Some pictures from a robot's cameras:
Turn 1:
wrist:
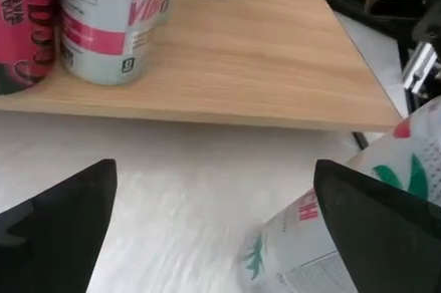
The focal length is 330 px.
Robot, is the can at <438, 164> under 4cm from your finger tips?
no
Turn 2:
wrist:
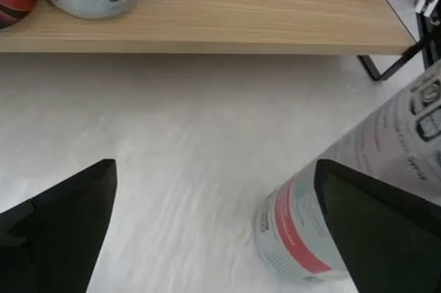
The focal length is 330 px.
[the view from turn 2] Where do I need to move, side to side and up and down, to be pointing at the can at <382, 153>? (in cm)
Move 5.7cm right and 0.6cm up to align with the can at <382, 153>.
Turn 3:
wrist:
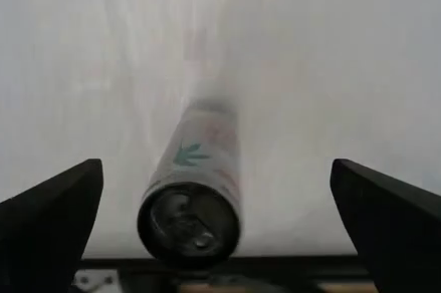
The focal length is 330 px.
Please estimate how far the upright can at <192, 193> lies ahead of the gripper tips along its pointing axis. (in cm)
3.8cm from the fingertips.
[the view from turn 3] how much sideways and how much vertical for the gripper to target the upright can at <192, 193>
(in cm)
0.6cm left and 3.4cm down should do it.
